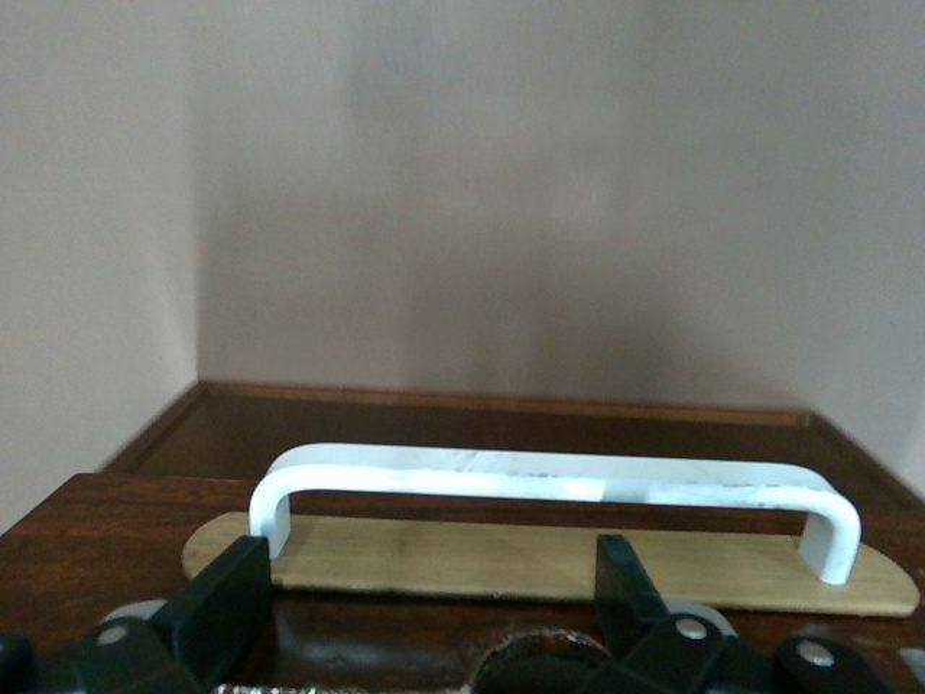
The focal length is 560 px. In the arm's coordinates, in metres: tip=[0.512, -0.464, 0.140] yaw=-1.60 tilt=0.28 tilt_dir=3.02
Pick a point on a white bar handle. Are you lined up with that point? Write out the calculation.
White bar handle: pixel (548, 477)
Where the gripper would land: (431, 565)
Error right in the picture ≈ 0.031 m
Error up in the picture ≈ 0.037 m
Picture right, in the arm's axes = (cos(yaw), sin(yaw)) = (cos(-1.60), sin(-1.60)) = (-0.029, -1.000)
Picture up, in the arm's axes = (-sin(yaw), cos(yaw)) = (1.000, -0.029)
Move = error right × picture right + error up × picture up = 0.031 × (-0.029, -1.000) + 0.037 × (1.000, -0.029) = (0.036, -0.032) m
Target = tip + move = (0.512, -0.464) + (0.036, -0.032) = (0.548, -0.496) m
Length of the move = √(0.036² + (-0.032)²) = 0.048 m
Lined up (within 0.02 m)? 0.048 ≥ 0.02, so no
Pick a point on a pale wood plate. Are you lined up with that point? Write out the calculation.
Pale wood plate: pixel (578, 558)
Where the gripper would land: (431, 565)
Error right in the picture ≈ 0.043 m
Error up in the picture ≈ 0.002 m
Picture right, in the arm's axes = (cos(yaw), sin(yaw)) = (cos(-1.60), sin(-1.60)) = (-0.029, -1.000)
Picture up, in the arm's axes = (-sin(yaw), cos(yaw)) = (1.000, -0.029)
Move = error right × picture right + error up × picture up = 0.043 × (-0.029, -1.000) + 0.002 × (1.000, -0.029) = (0.001, -0.043) m
Target = tip + move = (0.512, -0.464) + (0.001, -0.043) = (0.513, -0.507) m
Length of the move = √(0.001² + (-0.043)²) = 0.043 m
Lined up (within 0.02 m)? 0.043 ≥ 0.02, so no
